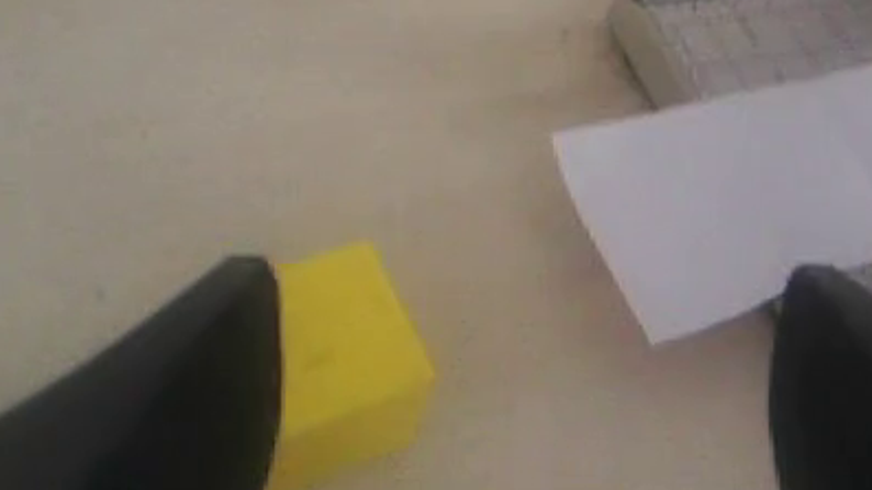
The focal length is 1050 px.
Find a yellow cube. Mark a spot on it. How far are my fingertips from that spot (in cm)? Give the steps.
Where the fingertips would meet: at (532, 340), depth ≈ 12.1 cm
Yellow cube: at (356, 370), depth ≈ 36.4 cm
Ahead = object depth - fingertip depth = 36.4 - 12.1 = 24.3 cm
Right of the fingertips ≈ -6.1 cm
Down from the fingertips ≈ 6.7 cm
Distance = √(ahead² + right² + down²) = √(24.3² + (-6.1)² + 6.7²) = 25.9 cm
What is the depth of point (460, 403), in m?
0.430
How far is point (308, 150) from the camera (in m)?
0.494
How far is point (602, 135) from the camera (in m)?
0.494
